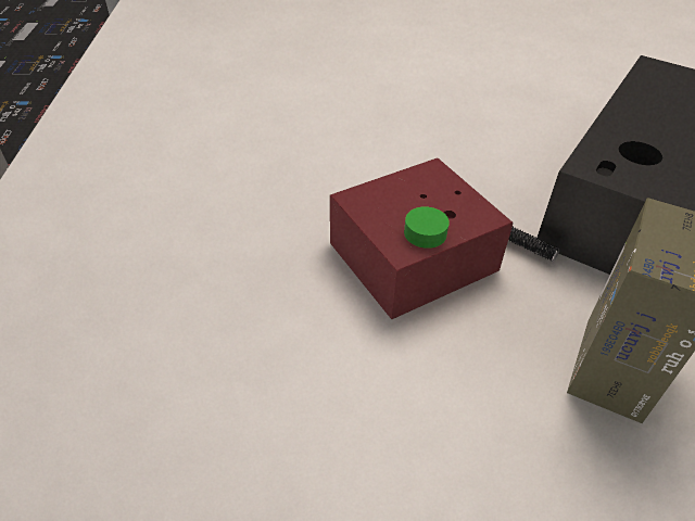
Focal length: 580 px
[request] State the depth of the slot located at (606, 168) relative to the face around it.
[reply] 0.6 centimeters.
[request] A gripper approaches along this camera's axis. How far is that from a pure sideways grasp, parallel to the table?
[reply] 45°.
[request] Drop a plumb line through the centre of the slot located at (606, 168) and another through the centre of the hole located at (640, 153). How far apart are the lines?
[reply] 3.7 centimeters.
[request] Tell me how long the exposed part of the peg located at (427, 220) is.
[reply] 1.1 centimeters.
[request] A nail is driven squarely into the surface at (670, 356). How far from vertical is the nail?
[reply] 90°.
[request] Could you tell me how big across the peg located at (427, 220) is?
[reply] 2.8 centimeters.
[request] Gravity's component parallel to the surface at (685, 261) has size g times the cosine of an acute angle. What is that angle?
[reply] 90°.
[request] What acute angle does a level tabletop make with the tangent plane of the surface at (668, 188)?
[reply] 0°.
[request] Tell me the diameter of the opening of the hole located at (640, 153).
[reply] 3.0 centimeters.
